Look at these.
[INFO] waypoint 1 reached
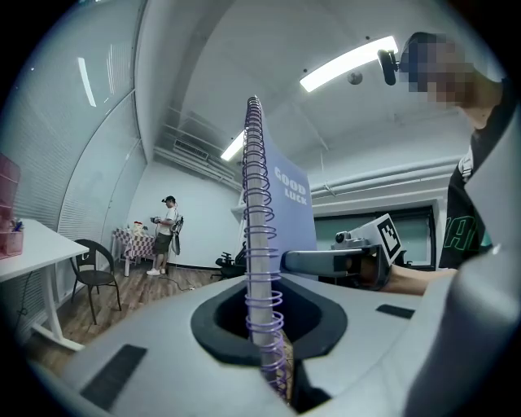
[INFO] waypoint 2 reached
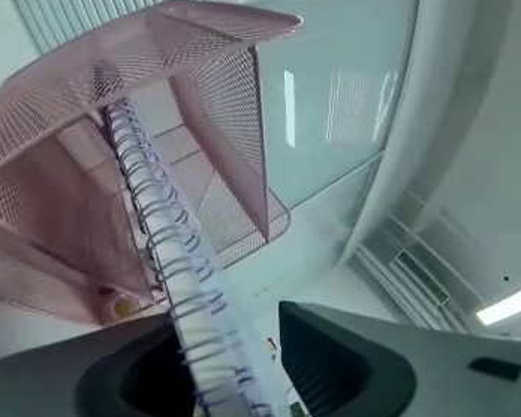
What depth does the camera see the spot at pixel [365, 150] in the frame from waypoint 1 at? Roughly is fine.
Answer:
166 cm.
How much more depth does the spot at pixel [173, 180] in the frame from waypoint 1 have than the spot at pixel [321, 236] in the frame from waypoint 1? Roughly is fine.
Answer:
65 cm.
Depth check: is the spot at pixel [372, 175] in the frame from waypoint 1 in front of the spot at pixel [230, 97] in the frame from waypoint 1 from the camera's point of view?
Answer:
Yes.
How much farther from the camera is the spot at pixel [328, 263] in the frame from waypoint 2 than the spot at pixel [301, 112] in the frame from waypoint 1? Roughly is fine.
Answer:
98 cm.
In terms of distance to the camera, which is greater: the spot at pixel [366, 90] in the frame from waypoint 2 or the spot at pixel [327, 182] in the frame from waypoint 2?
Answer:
The spot at pixel [327, 182] in the frame from waypoint 2.
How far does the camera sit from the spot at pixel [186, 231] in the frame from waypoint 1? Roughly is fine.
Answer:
297 cm.
